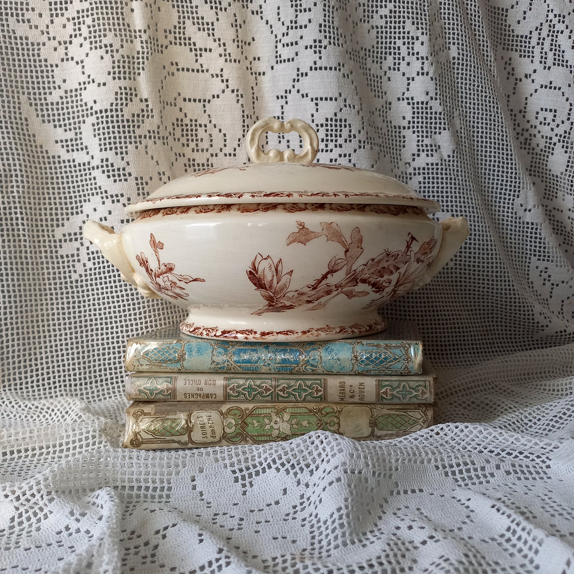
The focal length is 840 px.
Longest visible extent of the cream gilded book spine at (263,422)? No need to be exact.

206mm

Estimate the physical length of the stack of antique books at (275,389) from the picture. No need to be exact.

208mm

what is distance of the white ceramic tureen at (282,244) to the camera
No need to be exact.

532mm

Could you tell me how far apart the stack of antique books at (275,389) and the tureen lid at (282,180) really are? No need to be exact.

140mm

